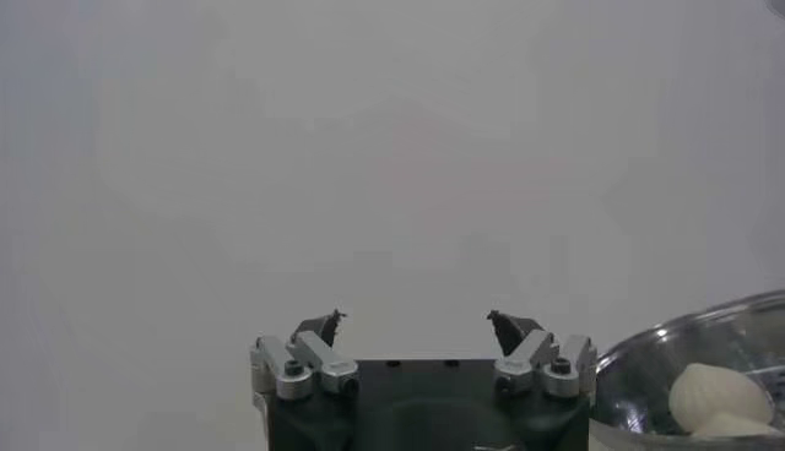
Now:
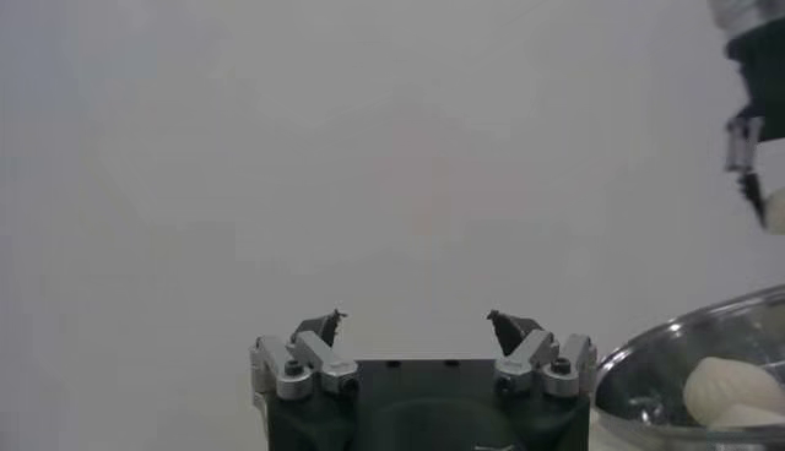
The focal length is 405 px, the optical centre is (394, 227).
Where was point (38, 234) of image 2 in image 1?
[17, 227]
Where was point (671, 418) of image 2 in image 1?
[655, 424]
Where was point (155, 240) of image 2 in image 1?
[139, 235]
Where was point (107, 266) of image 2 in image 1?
[89, 261]
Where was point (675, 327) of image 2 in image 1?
[661, 333]
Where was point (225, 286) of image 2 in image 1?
[210, 283]
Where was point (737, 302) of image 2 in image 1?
[724, 308]
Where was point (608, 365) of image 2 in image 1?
[597, 369]
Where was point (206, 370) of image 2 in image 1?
[189, 368]
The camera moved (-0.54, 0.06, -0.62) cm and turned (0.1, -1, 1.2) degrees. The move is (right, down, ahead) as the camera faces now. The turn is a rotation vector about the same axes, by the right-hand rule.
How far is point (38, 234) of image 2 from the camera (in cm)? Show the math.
Match in image 1: (17, 227)
Lens distortion: small
Corrected for the turn = (17, 227) rotated by (-0.1, 1, -1.2) degrees = (30, 235)
Parallax in x = 30 - 38 = -8 px, too small to triangulate
Depth ≈ 59.1 cm
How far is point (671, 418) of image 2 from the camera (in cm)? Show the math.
Match in image 1: (655, 424)
Lens distortion: small
Corrected for the turn = (655, 424) rotated by (-0.1, 1, -1.2) degrees = (669, 422)
Parallax in y = 422 - 418 = 4 px, too small to triangulate
Depth ≈ 41.2 cm
